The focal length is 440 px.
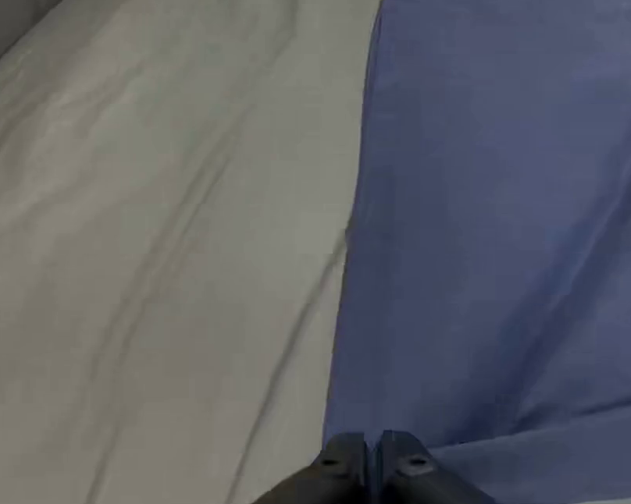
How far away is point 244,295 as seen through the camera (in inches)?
7.43

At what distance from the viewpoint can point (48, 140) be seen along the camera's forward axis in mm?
300

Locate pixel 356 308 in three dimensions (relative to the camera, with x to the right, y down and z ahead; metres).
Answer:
(0.016, 0.023, 0.176)

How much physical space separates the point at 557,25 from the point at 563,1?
0.05m

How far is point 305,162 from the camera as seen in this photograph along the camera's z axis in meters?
0.23

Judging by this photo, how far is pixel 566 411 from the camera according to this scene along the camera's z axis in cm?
13.3

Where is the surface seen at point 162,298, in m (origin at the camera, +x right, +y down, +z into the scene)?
(-0.070, 0.021, 0.195)

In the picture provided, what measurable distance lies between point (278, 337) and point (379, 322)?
41 millimetres

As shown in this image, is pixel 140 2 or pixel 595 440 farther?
pixel 140 2

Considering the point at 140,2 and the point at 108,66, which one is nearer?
the point at 108,66

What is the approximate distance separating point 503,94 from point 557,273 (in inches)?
5.00

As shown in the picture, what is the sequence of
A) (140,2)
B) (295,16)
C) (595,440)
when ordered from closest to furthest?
(595,440) < (295,16) < (140,2)

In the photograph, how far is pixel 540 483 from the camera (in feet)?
0.40

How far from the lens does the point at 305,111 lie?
10.02 inches

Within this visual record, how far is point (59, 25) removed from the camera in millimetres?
473

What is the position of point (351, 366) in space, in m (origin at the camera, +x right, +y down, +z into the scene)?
(0.013, 0.043, 0.162)

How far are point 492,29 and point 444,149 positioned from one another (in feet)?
0.47

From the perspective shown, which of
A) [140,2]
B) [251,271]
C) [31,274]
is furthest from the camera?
[140,2]

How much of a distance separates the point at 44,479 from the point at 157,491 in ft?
0.19

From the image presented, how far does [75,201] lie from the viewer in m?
0.25

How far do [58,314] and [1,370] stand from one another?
0.143 ft

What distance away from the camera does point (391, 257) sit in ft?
0.61
